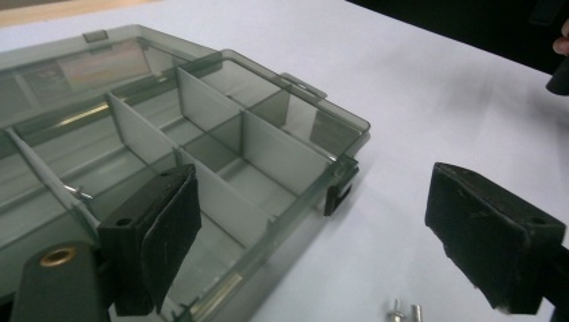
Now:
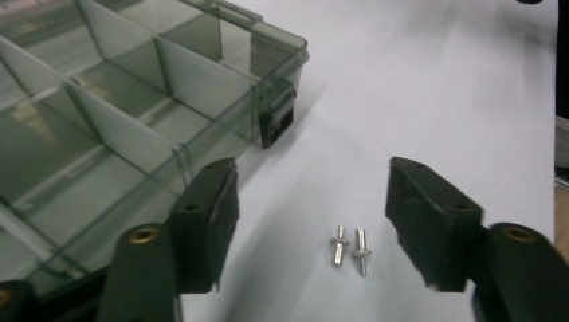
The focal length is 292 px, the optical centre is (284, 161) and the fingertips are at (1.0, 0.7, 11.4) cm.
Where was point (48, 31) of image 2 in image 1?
[150, 94]
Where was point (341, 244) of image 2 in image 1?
[399, 318]
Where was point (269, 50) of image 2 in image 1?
[332, 125]
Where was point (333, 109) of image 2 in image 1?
[383, 180]
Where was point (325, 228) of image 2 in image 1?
[381, 299]
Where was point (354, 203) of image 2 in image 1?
[408, 276]
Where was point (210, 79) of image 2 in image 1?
[286, 151]
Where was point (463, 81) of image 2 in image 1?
[501, 161]
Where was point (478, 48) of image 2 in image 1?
[512, 130]
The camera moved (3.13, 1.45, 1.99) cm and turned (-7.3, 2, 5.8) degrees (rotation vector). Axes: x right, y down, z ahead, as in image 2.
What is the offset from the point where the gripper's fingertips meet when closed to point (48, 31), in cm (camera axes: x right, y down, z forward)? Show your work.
Same point in image 1: (150, 94)
Lens distortion: small
Without the rotation = (150, 94) rotated by (7.3, -2, -5.8) degrees = (124, 67)
Disparity in x = 124 - 48 = 76 px
Pixels from centre = 124 - 284 = -160 px
Depth = (focal length * move right - pixels from centre * move ahead) / disparity = (292 * 3.13 - (-160) * 1.99) / 76 = (913.96 - (-318.4)) / 76 = 1232.36 / 76 = 16.2 cm
Right of the camera = (x - centre x) * depth / focal length = (48 - 284) * 16.2 / 292 = -13.1 cm
Down from the camera = (y - centre y) * depth / focal length = (31 - 161) * 16.2 / 292 = -7.2 cm
Offset = (right, down, depth) - fingertips = (-13.1, -7.2, 16.2) - (1.0, 0.7, 11.4) = (-14.1, -7.9, 4.8) cm
Between the fingers? no
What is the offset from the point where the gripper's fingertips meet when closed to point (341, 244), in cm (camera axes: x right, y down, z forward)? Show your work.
Same point in image 1: (399, 318)
Lens distortion: small
Without the rotation = (399, 318) rotated by (7.3, -2, -5.8) degrees = (394, 260)
Disparity in x = 394 - 341 = 53 px
Pixels from centre = 394 - 284 = 110 px
Depth = (focal length * move right - pixels from centre * move ahead) / disparity = (292 * 3.13 - 110 * 1.99) / 53 = (913.96 - 218.9) / 53 = 695.06 / 53 = 13.1 cm
Right of the camera = (x - centre x) * depth / focal length = (341 - 284) * 13.1 / 292 = 2.6 cm
Down from the camera = (y - centre y) * depth / focal length = (244 - 161) * 13.1 / 292 = 3.7 cm
Offset = (right, down, depth) - fingertips = (2.6, 3.7, 13.1) - (1.0, 0.7, 11.4) = (1.6, 3.0, 1.7) cm
Between the fingers? no
